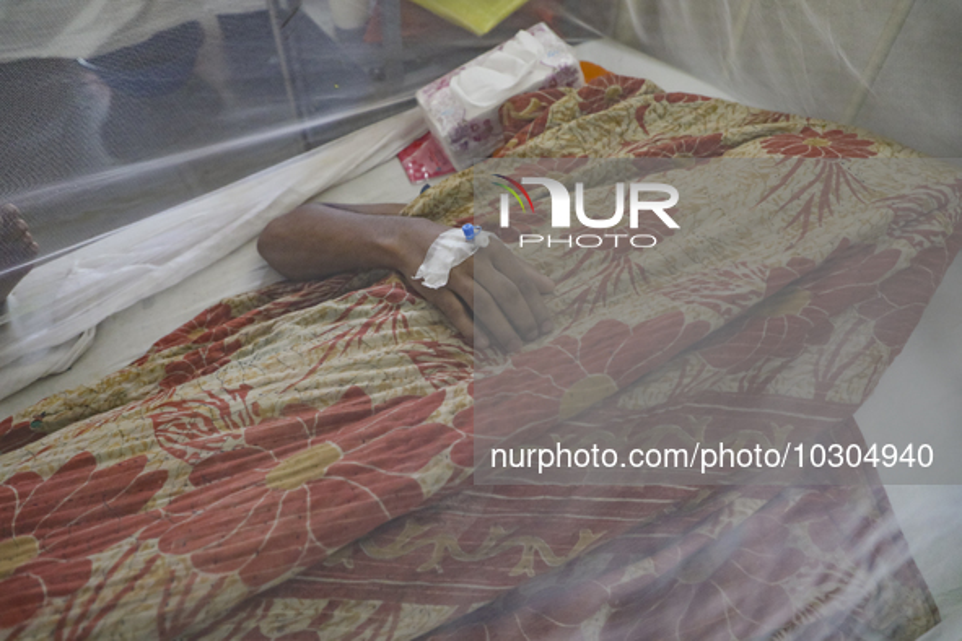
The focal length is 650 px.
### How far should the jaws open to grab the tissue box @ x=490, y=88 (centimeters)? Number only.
10.8

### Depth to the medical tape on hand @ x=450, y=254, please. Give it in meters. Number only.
0.560

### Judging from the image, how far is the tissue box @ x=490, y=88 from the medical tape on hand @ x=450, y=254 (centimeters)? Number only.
34.0

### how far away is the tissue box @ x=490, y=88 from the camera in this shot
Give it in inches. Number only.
31.8

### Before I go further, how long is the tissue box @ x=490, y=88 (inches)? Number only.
7.8

